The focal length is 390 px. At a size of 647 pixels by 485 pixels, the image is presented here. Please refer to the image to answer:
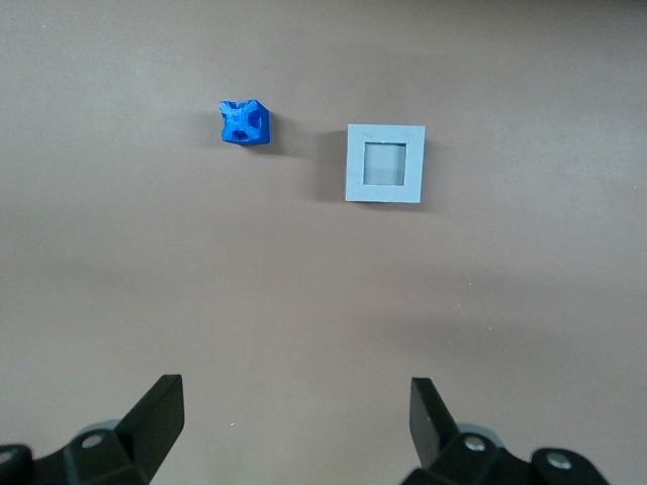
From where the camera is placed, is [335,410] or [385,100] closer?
[385,100]

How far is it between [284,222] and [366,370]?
0.26 m

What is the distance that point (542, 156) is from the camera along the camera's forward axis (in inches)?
21.28

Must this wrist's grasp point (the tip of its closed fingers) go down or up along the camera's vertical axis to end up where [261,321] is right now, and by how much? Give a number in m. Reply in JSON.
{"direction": "down", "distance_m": 0.065}

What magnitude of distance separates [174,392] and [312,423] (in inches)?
21.31

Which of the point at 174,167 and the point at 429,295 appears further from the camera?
the point at 429,295

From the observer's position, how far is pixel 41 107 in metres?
0.52

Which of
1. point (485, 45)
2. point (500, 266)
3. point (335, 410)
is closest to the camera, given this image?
point (485, 45)

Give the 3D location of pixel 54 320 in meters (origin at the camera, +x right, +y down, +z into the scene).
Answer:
(-0.414, 0.118, 0.583)

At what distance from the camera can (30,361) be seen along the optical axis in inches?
23.46

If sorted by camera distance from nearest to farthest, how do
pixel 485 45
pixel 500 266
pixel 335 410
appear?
pixel 485 45 → pixel 500 266 → pixel 335 410

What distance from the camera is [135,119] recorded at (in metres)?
0.53

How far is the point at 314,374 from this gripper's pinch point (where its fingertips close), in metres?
0.47

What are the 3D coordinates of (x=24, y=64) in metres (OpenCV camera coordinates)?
(-0.403, -0.238, 0.513)

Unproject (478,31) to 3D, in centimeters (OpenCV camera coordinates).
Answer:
(19.9, -27.9, 50.9)

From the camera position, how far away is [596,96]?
52.5 centimetres

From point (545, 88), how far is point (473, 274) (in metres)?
0.27

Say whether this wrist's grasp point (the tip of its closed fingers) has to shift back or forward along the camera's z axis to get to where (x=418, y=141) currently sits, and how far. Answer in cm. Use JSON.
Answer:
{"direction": "forward", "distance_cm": 30.5}

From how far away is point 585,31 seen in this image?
0.51 meters

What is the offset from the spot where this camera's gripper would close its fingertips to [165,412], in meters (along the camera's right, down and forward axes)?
(-0.042, 0.001, -0.031)

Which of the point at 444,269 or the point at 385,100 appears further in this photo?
the point at 444,269

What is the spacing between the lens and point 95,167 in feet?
1.77

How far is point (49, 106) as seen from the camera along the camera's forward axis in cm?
52.4

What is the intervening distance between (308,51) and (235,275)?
32.7 centimetres

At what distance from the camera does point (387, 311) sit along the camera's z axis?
583mm

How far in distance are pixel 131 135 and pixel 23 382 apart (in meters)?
0.42

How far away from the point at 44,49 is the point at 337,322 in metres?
0.55
